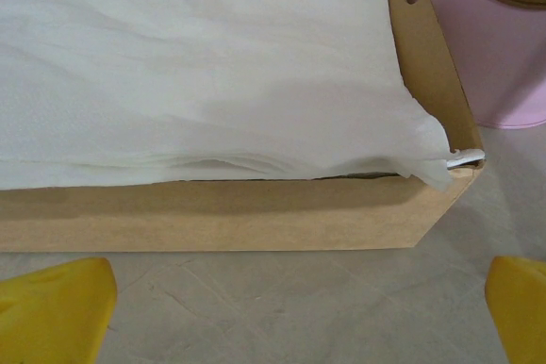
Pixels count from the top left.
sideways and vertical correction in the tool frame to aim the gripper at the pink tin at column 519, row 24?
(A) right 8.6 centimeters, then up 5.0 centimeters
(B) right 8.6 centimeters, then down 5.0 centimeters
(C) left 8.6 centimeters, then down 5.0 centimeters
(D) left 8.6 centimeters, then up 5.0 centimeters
A
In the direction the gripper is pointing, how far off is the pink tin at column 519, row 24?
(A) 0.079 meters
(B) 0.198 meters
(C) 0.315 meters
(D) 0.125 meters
A
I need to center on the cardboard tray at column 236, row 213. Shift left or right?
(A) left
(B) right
A
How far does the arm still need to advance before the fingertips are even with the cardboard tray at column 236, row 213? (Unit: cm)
2.3 centimeters
